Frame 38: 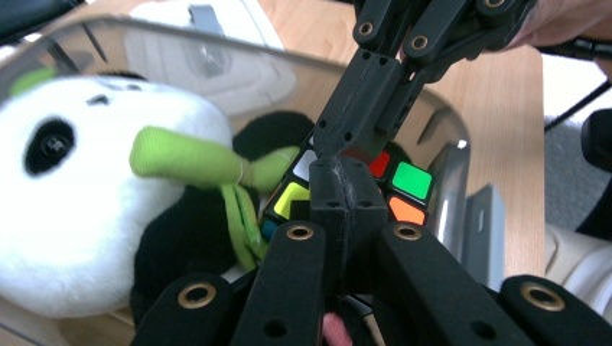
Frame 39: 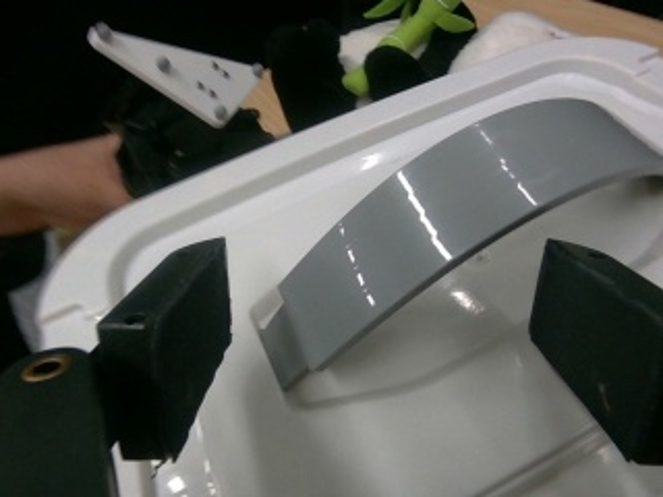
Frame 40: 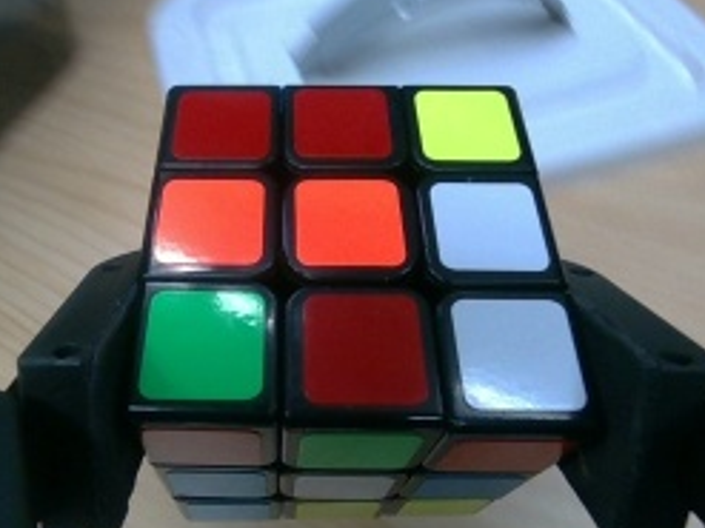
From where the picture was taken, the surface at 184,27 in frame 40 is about 28.6 centimetres away.
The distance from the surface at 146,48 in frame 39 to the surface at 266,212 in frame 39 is 12.6 centimetres.
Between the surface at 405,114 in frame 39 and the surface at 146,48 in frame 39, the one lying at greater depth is the surface at 146,48 in frame 39.
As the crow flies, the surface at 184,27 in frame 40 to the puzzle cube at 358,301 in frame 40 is 24.9 centimetres.
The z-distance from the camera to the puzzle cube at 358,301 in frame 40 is 8.1 centimetres.
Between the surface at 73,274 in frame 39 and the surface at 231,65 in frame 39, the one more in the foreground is the surface at 73,274 in frame 39.
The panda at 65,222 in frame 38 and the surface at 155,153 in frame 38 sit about 5.2 centimetres from each other.
